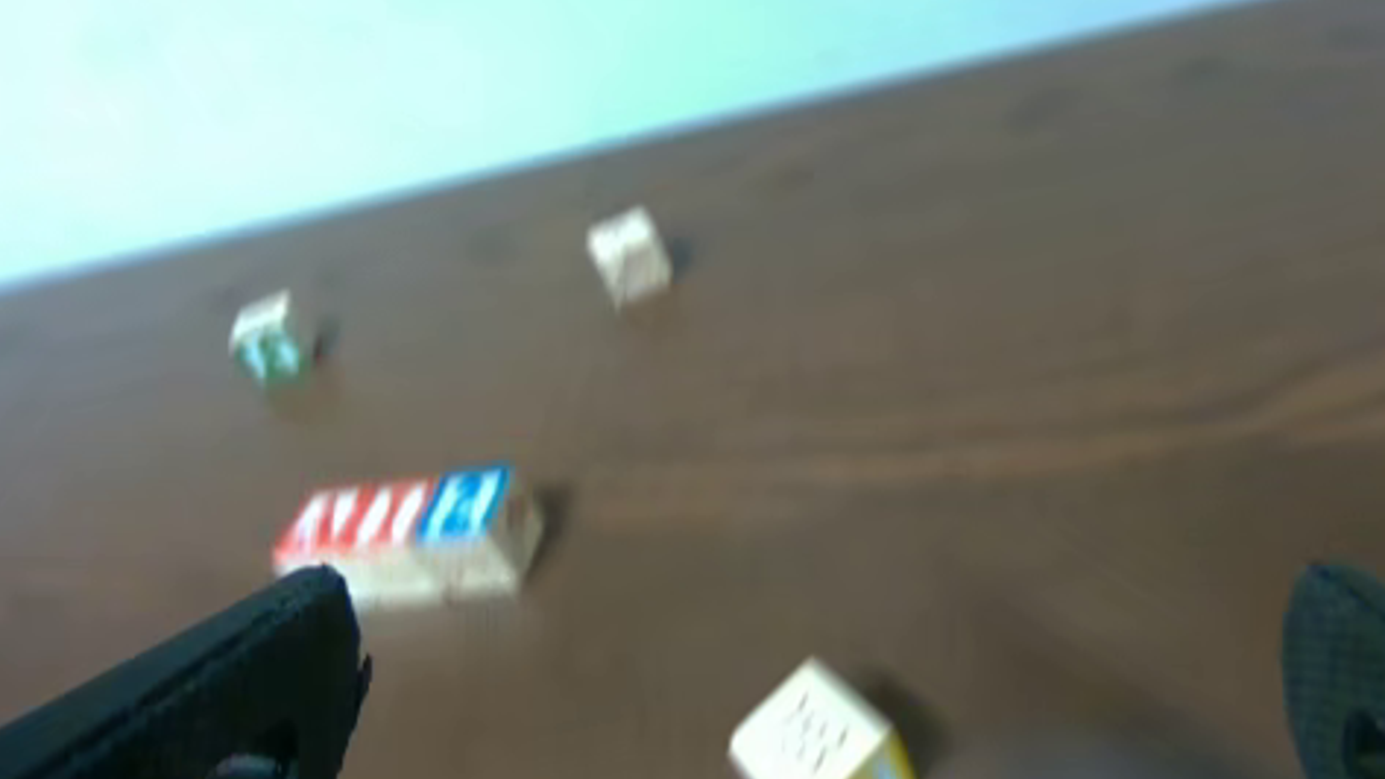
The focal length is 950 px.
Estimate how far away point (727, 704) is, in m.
0.275
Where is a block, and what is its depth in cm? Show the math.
Position in the image: (622, 241)
Edge pixels: (615, 216), (647, 298)
Span in the image = √((647 - 615)² + (298 - 216)²) = 88 px
True span ≈ 4.3 cm
Depth = focal length · true span / span in the image = 950 · 4.3 / 88 = 46.4 cm
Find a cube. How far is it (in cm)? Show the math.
Position in the image: (270, 338)
Edge pixels: (248, 305), (296, 378)
Span in the image = √((296 - 248)² + (378 - 305)²) = 87 px
True span ≈ 4.8 cm
Depth = focal length · true span / span in the image = 950 · 4.8 / 87 = 52.4 cm
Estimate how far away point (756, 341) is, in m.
0.416
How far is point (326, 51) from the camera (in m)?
0.663
